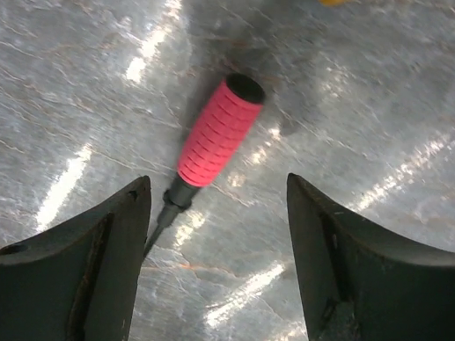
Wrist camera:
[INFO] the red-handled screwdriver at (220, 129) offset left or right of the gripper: Right 0.1 cm.
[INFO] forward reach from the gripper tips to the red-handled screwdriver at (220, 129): 1.8 cm.
